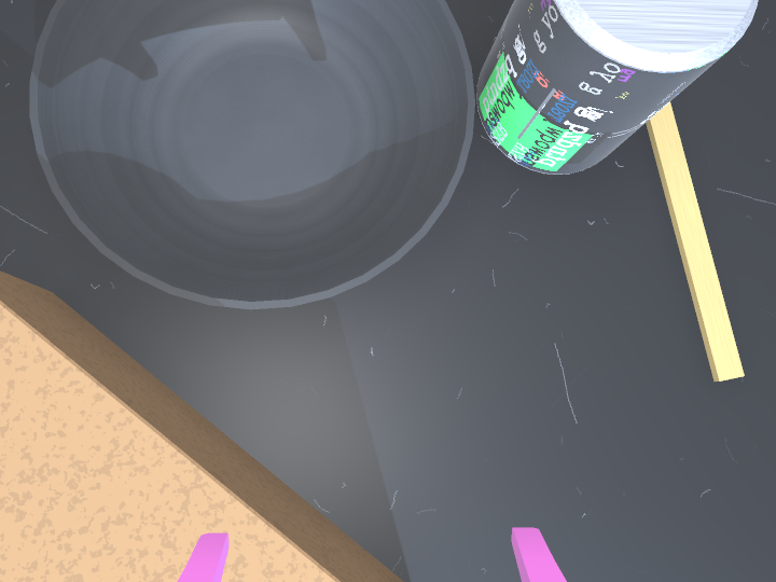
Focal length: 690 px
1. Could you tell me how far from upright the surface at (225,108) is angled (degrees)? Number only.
90
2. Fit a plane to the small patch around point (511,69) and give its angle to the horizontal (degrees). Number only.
90
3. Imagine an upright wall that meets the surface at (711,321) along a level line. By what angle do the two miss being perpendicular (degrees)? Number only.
0
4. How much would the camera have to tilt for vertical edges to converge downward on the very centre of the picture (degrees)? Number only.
11
